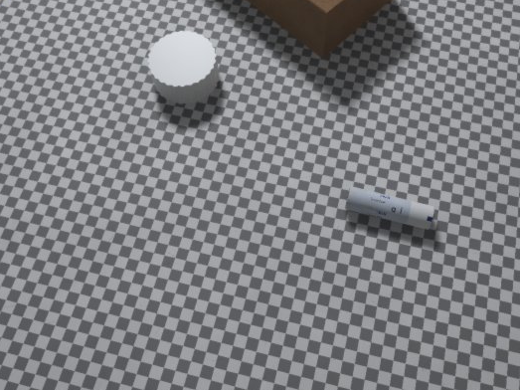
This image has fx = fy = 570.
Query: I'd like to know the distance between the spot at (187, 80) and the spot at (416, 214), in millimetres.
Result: 212 mm
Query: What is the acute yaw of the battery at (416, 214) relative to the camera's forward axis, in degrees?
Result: 69 deg
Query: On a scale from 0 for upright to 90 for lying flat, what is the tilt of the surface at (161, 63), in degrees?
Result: 90 deg
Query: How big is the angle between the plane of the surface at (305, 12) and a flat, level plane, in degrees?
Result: 90 deg
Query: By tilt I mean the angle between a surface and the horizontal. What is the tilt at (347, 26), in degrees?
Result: 90 deg
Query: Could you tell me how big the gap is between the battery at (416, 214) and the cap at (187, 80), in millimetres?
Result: 148 mm
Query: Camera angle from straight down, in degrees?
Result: 23 deg
